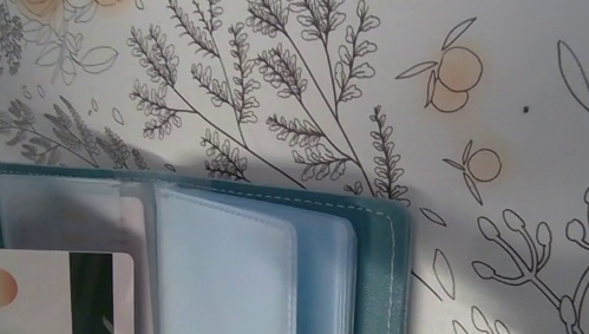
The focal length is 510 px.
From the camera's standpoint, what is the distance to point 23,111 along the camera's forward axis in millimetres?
207

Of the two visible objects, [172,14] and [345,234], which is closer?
[345,234]

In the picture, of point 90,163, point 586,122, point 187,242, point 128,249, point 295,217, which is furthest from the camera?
point 90,163

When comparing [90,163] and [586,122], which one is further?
[90,163]

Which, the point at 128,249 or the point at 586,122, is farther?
the point at 128,249

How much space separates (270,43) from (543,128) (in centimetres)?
6.9

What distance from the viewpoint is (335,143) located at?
0.411 feet

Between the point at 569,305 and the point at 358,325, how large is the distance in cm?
4.5

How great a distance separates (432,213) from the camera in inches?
4.43

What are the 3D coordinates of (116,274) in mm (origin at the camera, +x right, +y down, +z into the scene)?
(-54, 33, 150)

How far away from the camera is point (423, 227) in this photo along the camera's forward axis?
0.11 metres

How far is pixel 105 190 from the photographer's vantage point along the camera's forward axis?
0.16 meters

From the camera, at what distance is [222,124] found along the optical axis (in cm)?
14.5

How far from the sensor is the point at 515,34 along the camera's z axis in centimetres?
10.0

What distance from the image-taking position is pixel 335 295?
11.4 cm

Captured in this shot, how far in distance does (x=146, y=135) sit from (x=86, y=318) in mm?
60

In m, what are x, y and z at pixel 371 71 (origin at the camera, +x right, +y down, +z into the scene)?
(0.017, -0.022, 0.118)

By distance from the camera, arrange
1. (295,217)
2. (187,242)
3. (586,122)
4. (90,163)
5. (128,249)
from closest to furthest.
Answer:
(586,122)
(295,217)
(187,242)
(128,249)
(90,163)

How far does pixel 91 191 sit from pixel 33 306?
0.04m

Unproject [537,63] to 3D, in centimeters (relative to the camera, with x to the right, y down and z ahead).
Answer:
(4.6, -2.0, 9.8)

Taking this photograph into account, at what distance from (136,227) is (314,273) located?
6.7cm

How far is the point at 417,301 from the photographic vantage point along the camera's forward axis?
11.6 cm
